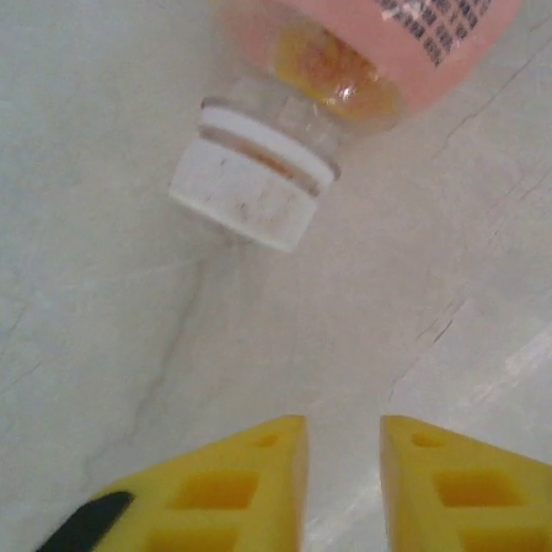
In which direction and by how much should the end effector translate sideways to align with the cap at (250, 188)?
left 0.7 inches
I need the approach-axis distance from the fingertips to the cap at (250, 188).
~0.8 inches
